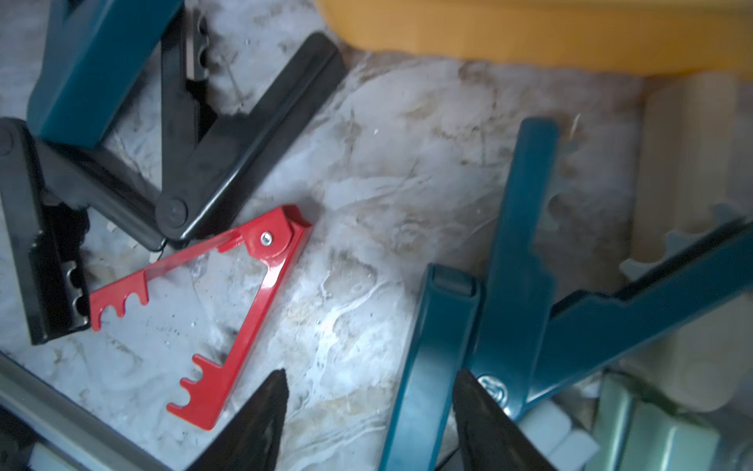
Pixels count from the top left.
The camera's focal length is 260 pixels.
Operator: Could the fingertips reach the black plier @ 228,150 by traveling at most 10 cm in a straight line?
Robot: No
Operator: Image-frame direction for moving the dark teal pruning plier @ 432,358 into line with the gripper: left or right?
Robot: Left
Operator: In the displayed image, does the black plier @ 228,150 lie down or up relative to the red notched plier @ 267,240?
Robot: Up
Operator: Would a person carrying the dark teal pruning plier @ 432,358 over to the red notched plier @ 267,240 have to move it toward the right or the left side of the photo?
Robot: Left
